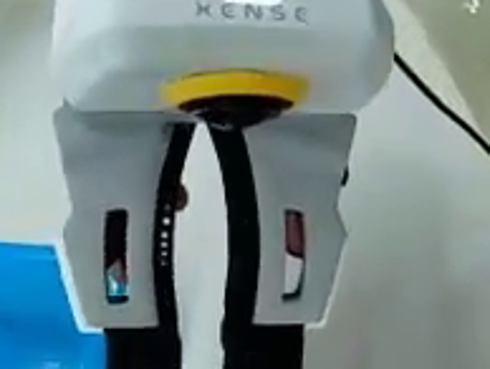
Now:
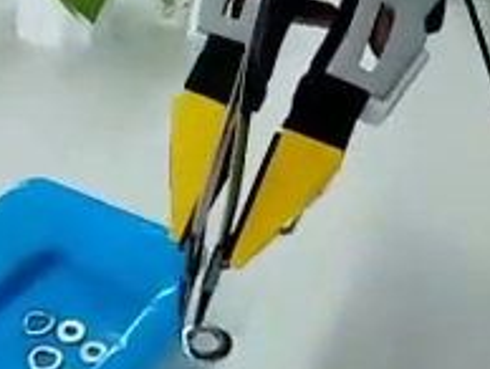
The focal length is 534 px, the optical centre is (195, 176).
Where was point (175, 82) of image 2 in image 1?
[24, 56]
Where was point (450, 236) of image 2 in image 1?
[369, 129]
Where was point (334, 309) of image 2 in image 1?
hidden
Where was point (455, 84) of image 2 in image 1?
out of view
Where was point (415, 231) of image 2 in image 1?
hidden
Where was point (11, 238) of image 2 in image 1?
out of view
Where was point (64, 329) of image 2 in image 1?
out of view
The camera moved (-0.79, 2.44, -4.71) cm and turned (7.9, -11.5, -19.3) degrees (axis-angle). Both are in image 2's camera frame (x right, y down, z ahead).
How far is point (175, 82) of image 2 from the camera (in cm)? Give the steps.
Match in image 1: (24, 56)
Lens distortion: too large to triangulate
Estimated depth ≈ 60.8 cm
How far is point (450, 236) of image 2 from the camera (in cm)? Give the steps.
Match in image 1: (369, 129)
Lens distortion: too large to triangulate
Estimated depth ≈ 40.3 cm
